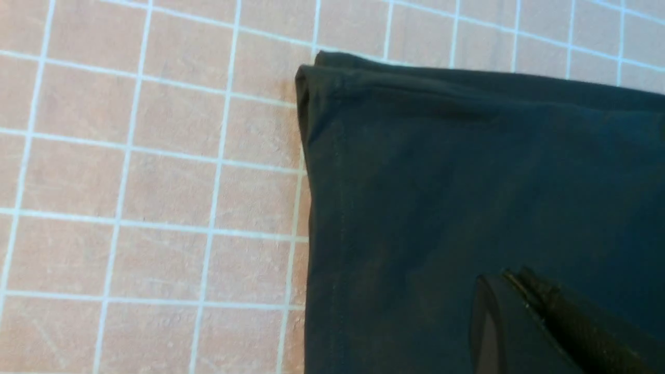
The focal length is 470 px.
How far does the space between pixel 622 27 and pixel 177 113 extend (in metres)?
0.339

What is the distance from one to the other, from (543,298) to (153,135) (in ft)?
0.728

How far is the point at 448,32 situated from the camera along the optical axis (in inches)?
12.62

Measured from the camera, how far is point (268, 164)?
27.8cm

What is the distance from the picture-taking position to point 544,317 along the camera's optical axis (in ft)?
0.314

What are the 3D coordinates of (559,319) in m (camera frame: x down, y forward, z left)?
(0.026, 0.095, -0.045)

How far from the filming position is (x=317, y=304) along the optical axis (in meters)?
0.276

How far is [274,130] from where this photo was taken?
28.0cm

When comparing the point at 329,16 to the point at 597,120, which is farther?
the point at 597,120

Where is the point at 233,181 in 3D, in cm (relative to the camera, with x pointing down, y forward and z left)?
(-0.7, 27.1, 5.8)

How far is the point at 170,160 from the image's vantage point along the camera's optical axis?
0.262 m

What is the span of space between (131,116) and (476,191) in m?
0.215

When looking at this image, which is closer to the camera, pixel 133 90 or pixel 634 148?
pixel 133 90

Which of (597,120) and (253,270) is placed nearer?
(253,270)

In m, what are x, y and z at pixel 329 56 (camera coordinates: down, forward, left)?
(-0.085, 0.292, 0.003)

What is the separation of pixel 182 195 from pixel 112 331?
3.12 inches

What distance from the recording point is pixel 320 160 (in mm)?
285

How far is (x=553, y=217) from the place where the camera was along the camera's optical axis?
0.323m

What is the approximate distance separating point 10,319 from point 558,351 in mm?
254

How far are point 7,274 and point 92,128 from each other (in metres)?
0.085

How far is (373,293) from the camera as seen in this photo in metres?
0.285

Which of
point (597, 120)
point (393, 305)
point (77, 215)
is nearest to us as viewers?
point (77, 215)

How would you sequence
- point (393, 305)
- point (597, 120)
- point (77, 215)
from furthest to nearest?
point (597, 120) > point (393, 305) > point (77, 215)
